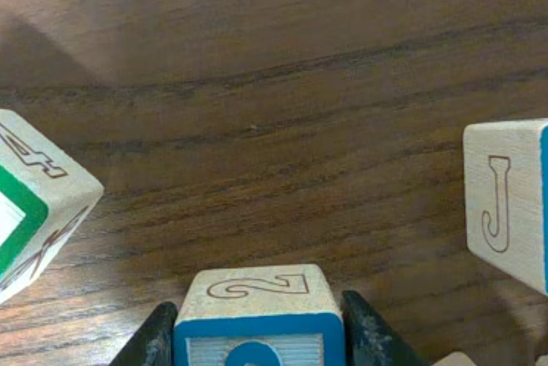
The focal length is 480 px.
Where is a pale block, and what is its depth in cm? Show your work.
Pixel: (260, 360)
Opposite edges: (174, 352), (343, 348)
Apparent span = √((343 - 174)² + (352 - 348)²) = 169 px
Real span ≈ 2.9 cm
Distance = focal length × real span / apparent span = 480 × 2.9 / 169 = 8.2 cm
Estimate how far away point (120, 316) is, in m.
0.112
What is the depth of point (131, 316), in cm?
11.2
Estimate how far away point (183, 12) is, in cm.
10.8
